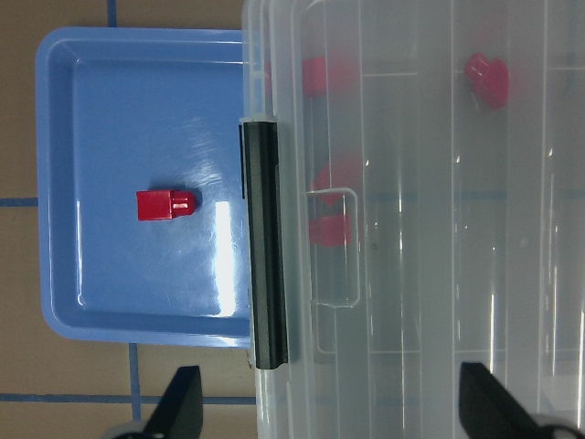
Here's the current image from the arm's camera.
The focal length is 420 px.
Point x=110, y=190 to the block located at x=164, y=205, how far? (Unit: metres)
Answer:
0.074
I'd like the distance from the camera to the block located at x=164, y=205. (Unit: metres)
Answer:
0.444
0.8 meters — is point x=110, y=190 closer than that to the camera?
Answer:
Yes.
